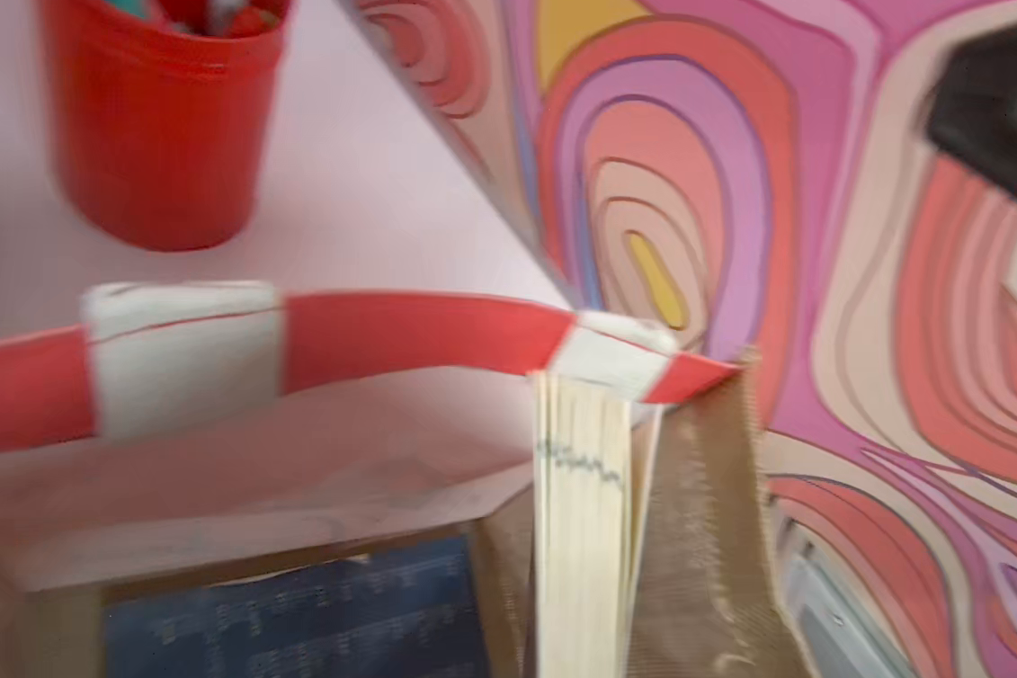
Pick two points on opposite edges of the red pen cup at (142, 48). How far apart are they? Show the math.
True size ~ 11.2 cm
Opposite edges: (45, 60), (283, 32)
Apparent size = sqrt((283 - 45)**2 + (60 - 32)**2) = 240 px
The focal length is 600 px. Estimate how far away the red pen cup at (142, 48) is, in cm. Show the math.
Depth = focal length * true size / apparent size = 600 * 11.2 / 240 = 28.0 cm
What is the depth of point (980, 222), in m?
0.379
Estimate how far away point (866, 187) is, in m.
0.408
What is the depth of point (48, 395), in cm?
12.3
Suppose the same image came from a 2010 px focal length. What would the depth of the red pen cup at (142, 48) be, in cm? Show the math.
Depth = focal length * true size / apparent size = 2010 * 11.2 / 240 = 93.8 cm
